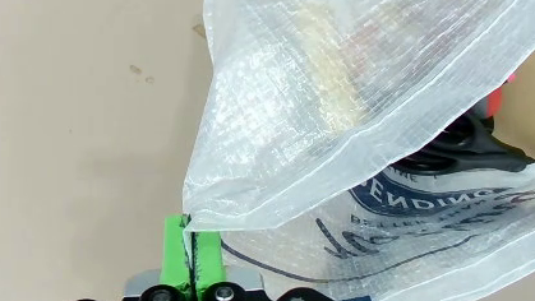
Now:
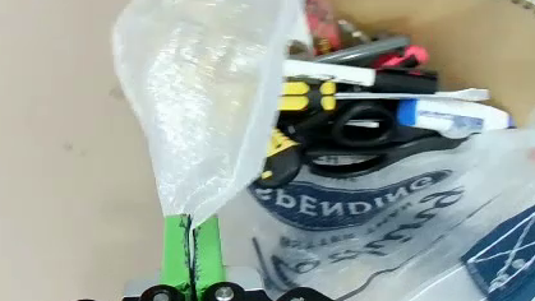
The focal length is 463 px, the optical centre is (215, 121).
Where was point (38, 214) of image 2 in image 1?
[80, 129]
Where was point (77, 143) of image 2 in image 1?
[142, 67]
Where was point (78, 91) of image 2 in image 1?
[159, 16]
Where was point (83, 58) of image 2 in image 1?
out of view
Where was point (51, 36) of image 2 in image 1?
out of view
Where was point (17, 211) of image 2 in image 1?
[58, 119]
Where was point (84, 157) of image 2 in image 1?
[146, 83]
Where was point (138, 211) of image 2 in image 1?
[185, 151]
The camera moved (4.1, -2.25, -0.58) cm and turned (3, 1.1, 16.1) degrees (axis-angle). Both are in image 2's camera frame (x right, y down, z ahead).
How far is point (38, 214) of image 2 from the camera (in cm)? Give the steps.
Match in image 1: (80, 129)
Lens distortion: too large to triangulate
Depth by eye ≈ 36.1 cm
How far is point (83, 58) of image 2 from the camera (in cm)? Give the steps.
Match in image 1: out of view, so can't triangulate
Depth by eye ≈ 36.1 cm
